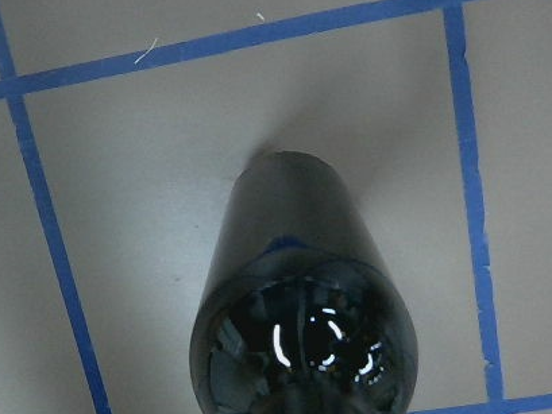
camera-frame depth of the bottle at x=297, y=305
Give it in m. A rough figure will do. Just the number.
0.20
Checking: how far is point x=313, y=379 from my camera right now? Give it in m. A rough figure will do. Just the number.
0.18
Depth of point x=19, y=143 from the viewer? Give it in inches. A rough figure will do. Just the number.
14
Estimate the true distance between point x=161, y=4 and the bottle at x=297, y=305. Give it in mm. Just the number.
201
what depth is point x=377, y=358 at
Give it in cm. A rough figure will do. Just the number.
20
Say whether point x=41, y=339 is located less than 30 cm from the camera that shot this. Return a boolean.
False
